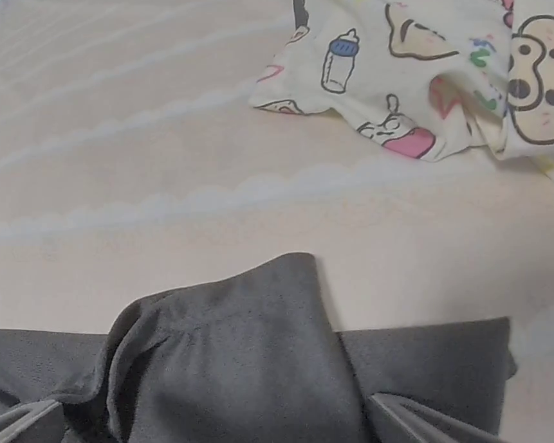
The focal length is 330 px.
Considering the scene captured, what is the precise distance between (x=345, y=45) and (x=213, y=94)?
0.086 metres

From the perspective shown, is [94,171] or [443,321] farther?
[94,171]

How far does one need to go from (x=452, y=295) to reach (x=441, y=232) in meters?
0.026

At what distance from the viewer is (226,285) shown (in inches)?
5.26

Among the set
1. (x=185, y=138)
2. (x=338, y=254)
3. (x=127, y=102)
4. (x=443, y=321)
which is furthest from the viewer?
(x=127, y=102)

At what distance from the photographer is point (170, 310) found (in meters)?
0.130

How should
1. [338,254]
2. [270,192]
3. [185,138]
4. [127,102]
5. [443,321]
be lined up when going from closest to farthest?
1. [443,321]
2. [338,254]
3. [270,192]
4. [185,138]
5. [127,102]

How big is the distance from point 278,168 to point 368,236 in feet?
0.183

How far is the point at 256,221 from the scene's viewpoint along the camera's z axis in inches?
6.03

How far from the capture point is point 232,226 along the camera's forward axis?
0.155 metres

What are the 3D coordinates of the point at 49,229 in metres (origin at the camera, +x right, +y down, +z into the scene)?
(-0.145, 0.004, 0.182)

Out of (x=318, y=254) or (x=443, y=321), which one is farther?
(x=318, y=254)

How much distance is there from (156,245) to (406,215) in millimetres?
117

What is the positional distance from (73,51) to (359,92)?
0.331m

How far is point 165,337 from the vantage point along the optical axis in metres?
0.128

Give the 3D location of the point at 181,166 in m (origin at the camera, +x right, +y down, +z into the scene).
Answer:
(-0.053, -0.031, 0.180)

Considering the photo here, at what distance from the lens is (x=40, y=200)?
19.7 centimetres

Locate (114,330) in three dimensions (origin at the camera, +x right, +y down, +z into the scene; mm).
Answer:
(-69, 47, 128)

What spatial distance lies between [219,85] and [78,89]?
0.154 meters

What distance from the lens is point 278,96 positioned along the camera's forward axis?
0.596 feet

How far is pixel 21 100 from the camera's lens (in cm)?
28.9

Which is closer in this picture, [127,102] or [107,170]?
[107,170]

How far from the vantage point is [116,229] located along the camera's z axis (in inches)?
6.65
